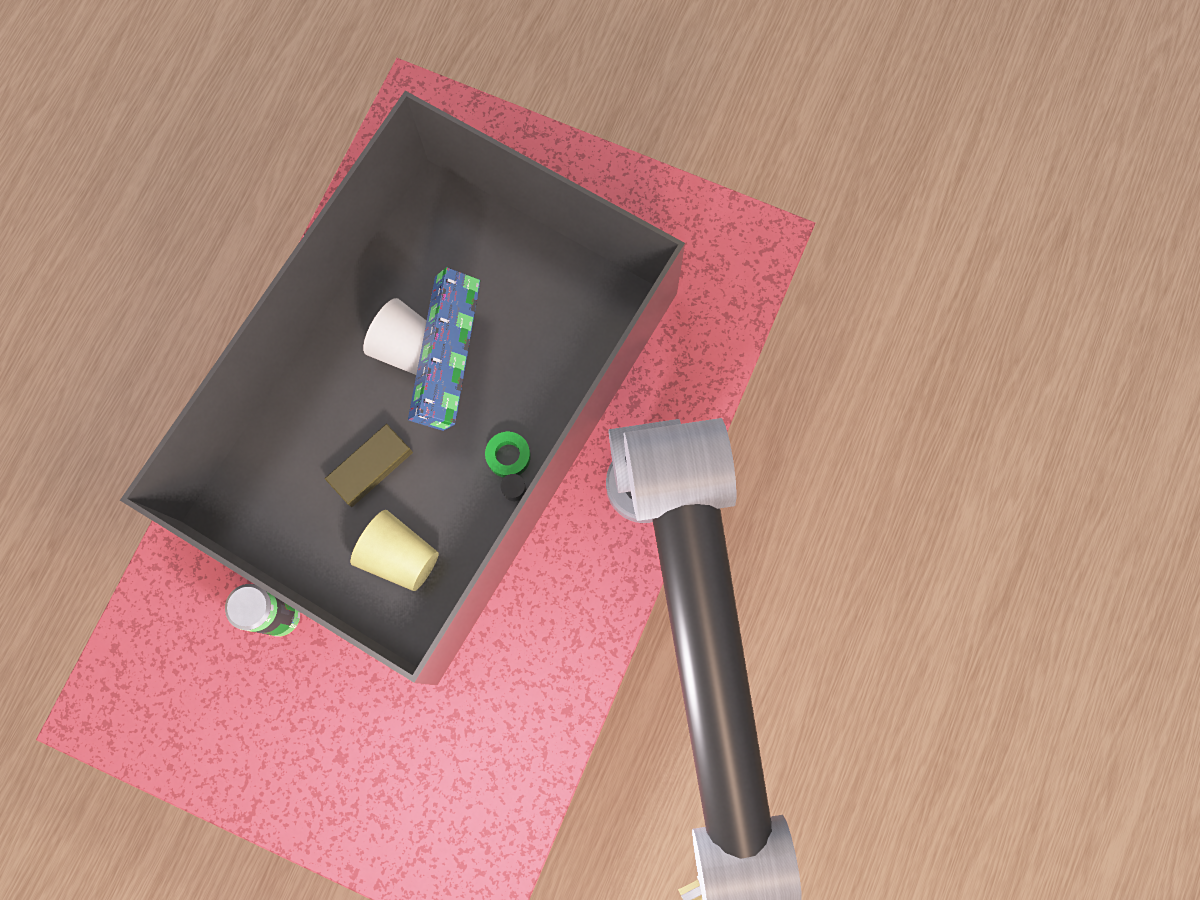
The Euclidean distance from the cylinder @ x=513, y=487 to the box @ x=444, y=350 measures 0.19 meters.
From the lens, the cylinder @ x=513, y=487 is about 1.42 meters away.
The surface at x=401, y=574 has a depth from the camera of 1.36 meters.
